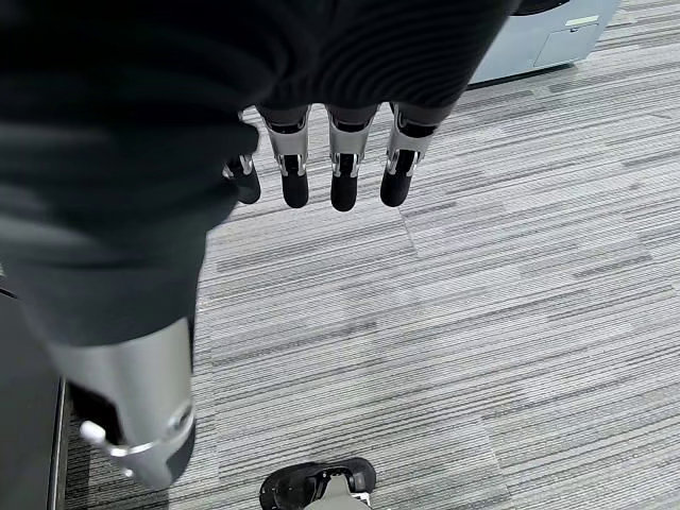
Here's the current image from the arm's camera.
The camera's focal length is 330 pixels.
Along the camera's viewing axis, the spot at pixel (269, 174) is 81.9 centimeters out.
The spot at pixel (615, 101) lies at roughly 83.4 centimeters from the camera.
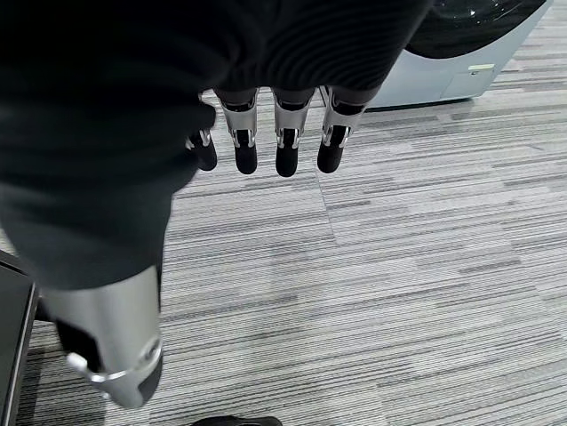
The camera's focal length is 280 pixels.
Along the camera's viewing axis, the spot at pixel (306, 183) is 80.1 centimeters out.
The spot at pixel (203, 153) lies at roughly 21.8 centimeters from the camera.
